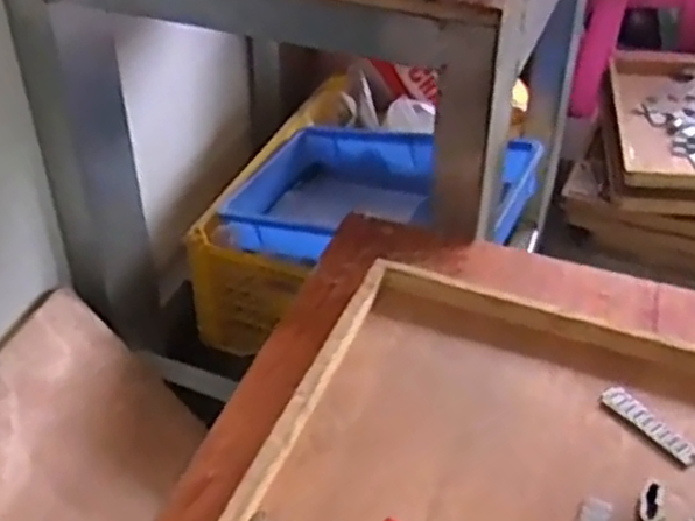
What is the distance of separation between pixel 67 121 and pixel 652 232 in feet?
3.30

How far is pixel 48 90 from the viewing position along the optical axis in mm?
919

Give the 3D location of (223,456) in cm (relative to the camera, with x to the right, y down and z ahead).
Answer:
(-8.9, 13.8, 63.6)

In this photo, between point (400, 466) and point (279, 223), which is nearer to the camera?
point (400, 466)

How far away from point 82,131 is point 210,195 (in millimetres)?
439

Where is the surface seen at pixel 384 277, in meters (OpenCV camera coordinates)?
(0.031, 0.014, 0.742)

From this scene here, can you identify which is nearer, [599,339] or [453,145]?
[599,339]

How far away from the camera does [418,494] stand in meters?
0.60

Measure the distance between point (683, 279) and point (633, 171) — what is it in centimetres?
26.7

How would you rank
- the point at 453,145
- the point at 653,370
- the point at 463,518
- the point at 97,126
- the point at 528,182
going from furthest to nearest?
1. the point at 528,182
2. the point at 97,126
3. the point at 453,145
4. the point at 653,370
5. the point at 463,518

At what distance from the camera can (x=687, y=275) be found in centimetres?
155.3

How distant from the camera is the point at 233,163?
1448 millimetres

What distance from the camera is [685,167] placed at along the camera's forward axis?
1.46m

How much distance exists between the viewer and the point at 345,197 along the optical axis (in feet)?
4.24

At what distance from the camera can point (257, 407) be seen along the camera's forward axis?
0.66 m

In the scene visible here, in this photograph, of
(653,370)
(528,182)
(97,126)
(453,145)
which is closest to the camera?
(653,370)

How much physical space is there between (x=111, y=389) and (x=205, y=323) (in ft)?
0.66

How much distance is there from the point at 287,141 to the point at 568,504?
81.8 cm

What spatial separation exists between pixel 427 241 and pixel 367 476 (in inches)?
10.50

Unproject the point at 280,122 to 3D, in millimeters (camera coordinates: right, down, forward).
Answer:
(-110, -227, 1423)

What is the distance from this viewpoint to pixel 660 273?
1.57 m

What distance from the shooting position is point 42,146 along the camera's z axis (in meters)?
0.97

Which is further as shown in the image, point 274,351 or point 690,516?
point 274,351
